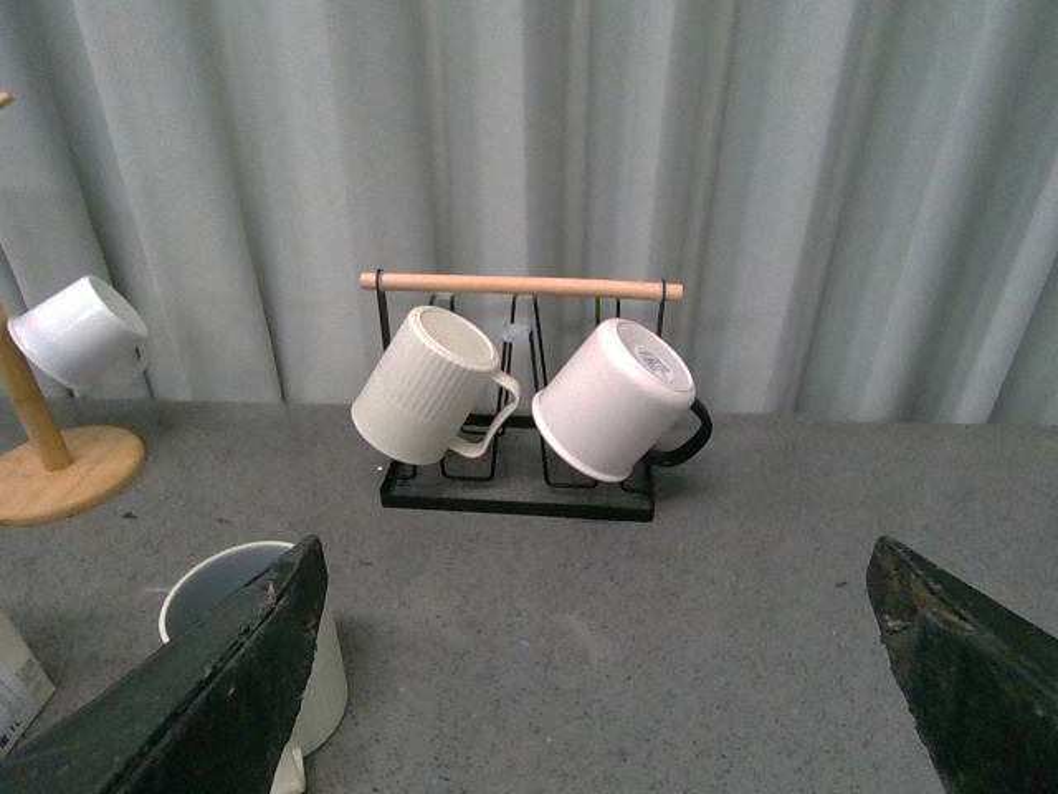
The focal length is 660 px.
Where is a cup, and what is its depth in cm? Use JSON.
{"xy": [427, 381], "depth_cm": 46.4}
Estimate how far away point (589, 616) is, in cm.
45.1
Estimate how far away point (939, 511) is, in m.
0.550
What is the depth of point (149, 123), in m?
0.535
